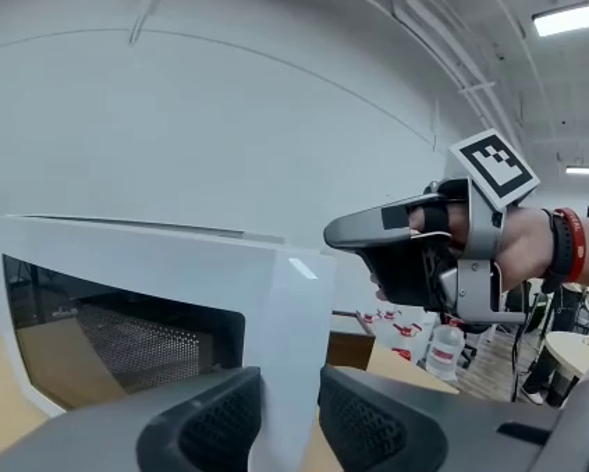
Estimate the camera's range to the white door panel near column 291, row 318. Use centimeters. Roughly is fine. Don't use digits. eight centimetres
Find the depth of the spot at column 109, row 274. Use centimeters. Roughly is fine. Don't use digits. eight centimetres
Which is farther from the spot the photo was taken from, the spot at column 478, row 307 or the spot at column 197, row 139? the spot at column 197, row 139
Seen from the camera, which is farther off, the spot at column 286, row 361 or the spot at column 414, row 159? the spot at column 414, row 159
Determine whether the spot at column 153, row 199 or the spot at column 262, row 146 is closer to the camera. the spot at column 153, row 199
